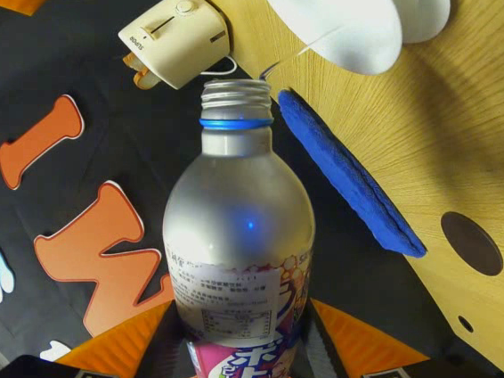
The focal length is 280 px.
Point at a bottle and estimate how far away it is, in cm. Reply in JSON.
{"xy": [239, 236], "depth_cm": 9.1}
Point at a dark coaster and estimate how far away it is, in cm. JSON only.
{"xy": [471, 242], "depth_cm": 21.0}
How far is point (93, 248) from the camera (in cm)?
52.6
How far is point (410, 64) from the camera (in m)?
0.15
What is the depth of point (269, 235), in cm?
9.2
